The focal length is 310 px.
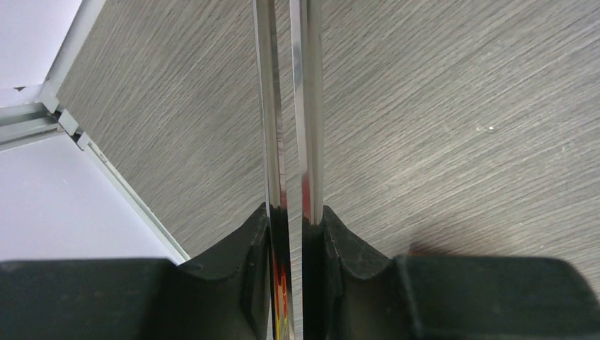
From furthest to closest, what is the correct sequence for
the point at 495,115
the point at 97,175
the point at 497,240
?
the point at 97,175, the point at 497,240, the point at 495,115

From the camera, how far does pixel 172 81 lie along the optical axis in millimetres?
234

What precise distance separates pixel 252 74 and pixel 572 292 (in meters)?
0.203

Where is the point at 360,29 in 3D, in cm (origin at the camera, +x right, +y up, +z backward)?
(3.5, 8.2, -17.5)

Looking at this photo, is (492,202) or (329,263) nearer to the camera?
(329,263)

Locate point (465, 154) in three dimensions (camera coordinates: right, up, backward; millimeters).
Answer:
(99, 11, -182)

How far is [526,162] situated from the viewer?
0.172 m

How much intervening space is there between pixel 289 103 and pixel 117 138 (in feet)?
0.575

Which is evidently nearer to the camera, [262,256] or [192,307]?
[192,307]

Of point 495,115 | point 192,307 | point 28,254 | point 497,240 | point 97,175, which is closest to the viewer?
point 192,307

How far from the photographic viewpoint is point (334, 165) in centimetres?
21.4

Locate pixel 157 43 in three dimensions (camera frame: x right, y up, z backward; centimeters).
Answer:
(-10.6, 9.5, -22.5)

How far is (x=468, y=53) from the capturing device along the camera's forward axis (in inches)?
6.36

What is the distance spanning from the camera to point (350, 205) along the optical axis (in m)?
0.223

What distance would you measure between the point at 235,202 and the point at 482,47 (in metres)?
0.202

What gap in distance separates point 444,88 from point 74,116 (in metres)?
0.318

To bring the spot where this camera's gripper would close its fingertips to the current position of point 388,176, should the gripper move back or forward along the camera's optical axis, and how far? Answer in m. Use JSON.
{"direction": "forward", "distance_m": 0.054}

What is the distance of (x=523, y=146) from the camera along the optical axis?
16.9 centimetres

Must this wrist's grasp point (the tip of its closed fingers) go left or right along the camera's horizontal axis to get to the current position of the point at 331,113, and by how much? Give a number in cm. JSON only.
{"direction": "right", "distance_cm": 2.3}

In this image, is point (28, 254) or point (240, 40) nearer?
point (240, 40)

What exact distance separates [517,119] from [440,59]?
5.3 centimetres

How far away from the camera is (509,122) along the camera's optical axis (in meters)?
0.167

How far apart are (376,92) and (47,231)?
13.20 inches

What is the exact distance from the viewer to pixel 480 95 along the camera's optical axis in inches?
6.60

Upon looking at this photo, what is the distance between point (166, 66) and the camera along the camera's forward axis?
0.230m

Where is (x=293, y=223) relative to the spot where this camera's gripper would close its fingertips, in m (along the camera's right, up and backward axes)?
(-0.003, -0.027, -0.119)

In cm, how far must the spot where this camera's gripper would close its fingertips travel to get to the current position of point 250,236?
5.2
